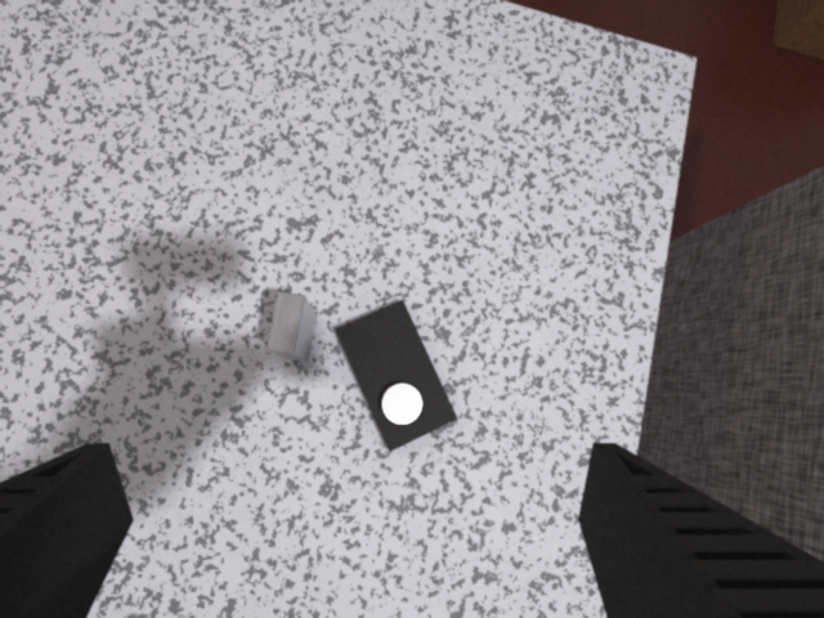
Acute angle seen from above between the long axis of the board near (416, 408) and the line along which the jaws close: 65°
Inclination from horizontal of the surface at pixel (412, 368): 0°
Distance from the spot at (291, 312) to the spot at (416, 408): 136 mm
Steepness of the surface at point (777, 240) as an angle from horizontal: 90°
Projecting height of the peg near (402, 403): 16 mm
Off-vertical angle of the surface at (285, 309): 90°
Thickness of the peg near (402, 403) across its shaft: 33 mm
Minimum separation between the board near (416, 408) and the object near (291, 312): 19 mm
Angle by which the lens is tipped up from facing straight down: 11°
